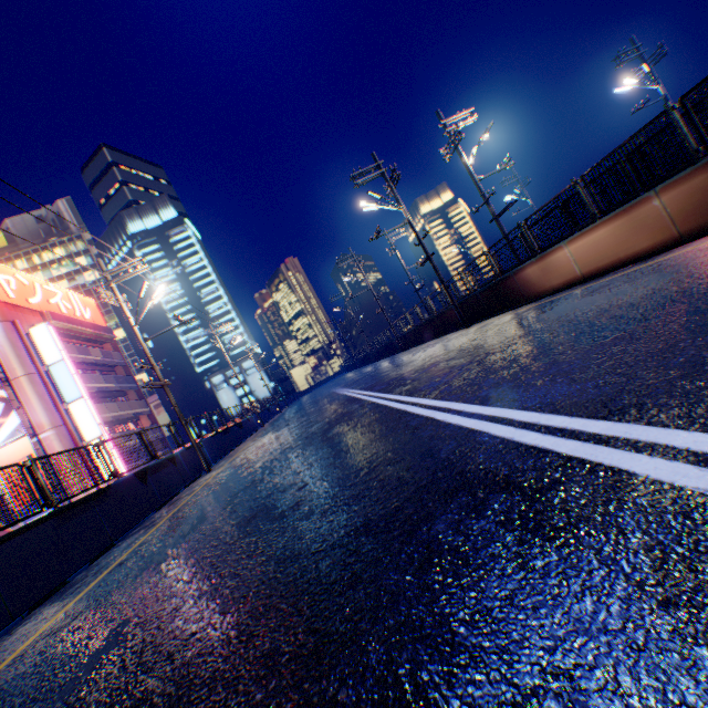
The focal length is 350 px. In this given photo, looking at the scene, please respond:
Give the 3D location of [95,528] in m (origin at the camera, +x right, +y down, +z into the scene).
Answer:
(-5.94, 4.01, 8.14)

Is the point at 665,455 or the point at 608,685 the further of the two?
the point at 665,455

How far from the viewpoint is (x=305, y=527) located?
3197mm

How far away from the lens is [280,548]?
9.96ft

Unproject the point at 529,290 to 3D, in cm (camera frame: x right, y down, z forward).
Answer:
(630, -229, 1272)

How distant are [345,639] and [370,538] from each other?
31.5 inches

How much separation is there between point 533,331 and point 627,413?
500 centimetres

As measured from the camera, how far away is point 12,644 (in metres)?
4.53

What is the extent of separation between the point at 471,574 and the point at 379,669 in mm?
539

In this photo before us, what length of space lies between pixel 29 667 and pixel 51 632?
0.91 meters

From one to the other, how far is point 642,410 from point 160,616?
3921 mm

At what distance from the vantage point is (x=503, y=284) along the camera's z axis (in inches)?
547

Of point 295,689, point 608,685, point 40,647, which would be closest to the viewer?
point 608,685

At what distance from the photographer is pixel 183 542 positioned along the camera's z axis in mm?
5055

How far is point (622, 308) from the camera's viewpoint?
496 centimetres

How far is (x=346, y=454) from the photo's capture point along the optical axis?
16.7 ft

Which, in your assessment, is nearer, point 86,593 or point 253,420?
point 86,593

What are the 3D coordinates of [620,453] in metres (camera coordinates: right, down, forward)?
(1.42, 0.53, 1.89)

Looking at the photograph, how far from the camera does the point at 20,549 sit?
6.30 meters

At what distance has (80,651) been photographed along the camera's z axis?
3139 mm

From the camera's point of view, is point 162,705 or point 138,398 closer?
point 162,705

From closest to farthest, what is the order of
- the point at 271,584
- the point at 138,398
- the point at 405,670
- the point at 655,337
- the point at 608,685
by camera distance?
the point at 608,685, the point at 405,670, the point at 271,584, the point at 655,337, the point at 138,398

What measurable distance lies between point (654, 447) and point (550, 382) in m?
1.82
